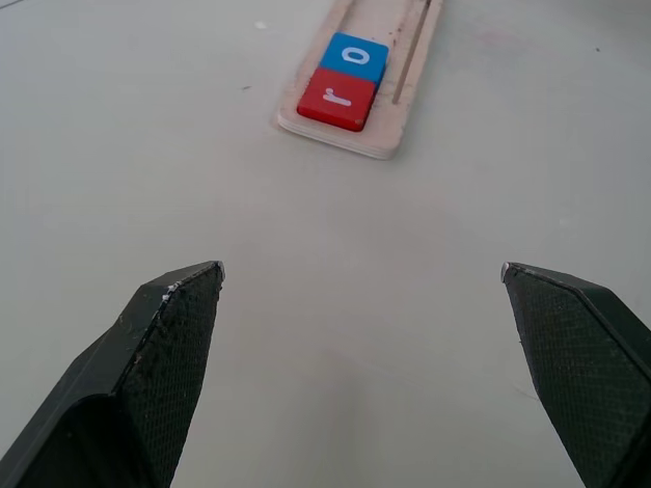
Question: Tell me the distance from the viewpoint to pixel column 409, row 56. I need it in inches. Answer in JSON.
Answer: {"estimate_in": 8.8}

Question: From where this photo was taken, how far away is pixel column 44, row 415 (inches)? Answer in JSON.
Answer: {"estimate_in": 2.1}

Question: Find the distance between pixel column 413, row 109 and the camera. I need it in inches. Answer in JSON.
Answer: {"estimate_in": 8.1}

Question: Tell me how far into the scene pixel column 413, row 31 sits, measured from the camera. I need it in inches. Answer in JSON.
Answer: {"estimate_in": 9.2}

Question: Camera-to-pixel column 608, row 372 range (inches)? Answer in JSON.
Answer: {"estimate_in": 2.5}

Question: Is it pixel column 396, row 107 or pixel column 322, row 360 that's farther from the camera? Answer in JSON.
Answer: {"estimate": "pixel column 396, row 107"}

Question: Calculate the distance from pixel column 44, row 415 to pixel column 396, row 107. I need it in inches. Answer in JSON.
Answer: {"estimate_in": 7.5}

